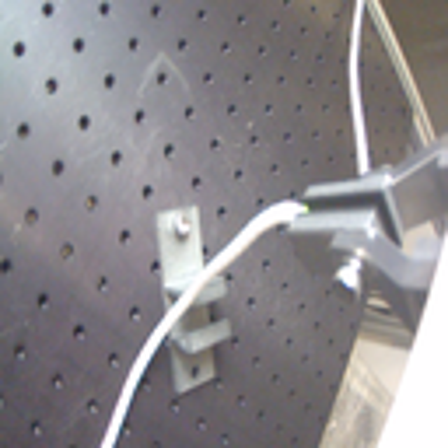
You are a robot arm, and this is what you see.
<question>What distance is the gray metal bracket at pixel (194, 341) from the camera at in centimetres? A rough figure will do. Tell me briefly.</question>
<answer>The gray metal bracket at pixel (194, 341) has a depth from the camera of 21 cm.</answer>
